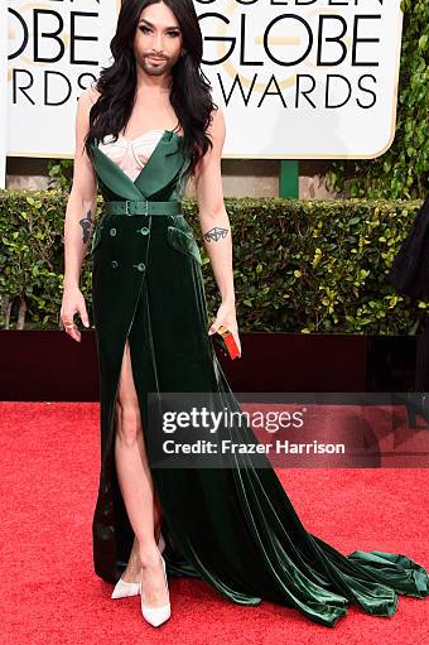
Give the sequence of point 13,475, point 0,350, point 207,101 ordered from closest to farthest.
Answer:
point 207,101 → point 13,475 → point 0,350

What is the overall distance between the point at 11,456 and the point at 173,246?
6.17 ft

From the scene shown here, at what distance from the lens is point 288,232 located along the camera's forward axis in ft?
16.2

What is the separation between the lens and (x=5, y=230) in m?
4.78

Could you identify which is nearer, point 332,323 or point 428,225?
point 428,225

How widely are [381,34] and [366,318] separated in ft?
5.54

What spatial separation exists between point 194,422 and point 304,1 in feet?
11.1

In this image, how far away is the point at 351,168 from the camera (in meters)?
5.65

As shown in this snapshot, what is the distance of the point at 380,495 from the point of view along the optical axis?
11.7 ft

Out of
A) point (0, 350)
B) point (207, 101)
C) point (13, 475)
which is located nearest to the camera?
point (207, 101)

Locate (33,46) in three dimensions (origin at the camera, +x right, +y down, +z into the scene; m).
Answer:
(-1.05, -1.60, 5.03)

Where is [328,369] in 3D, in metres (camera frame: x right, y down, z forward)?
(0.65, 0.27, 4.99)

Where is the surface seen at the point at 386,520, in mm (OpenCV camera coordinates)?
(644, 741, 3301)

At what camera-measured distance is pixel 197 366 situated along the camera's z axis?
2.50m

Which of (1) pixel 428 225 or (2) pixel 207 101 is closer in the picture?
(2) pixel 207 101

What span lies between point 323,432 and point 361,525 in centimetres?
126

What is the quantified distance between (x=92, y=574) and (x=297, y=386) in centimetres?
243

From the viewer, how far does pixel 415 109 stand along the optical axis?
5.37 metres

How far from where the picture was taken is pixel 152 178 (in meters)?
2.40

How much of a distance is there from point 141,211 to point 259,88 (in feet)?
9.80

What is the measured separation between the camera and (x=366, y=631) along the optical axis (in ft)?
8.13

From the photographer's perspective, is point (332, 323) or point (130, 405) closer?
point (130, 405)

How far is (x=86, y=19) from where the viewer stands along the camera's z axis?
16.5 feet
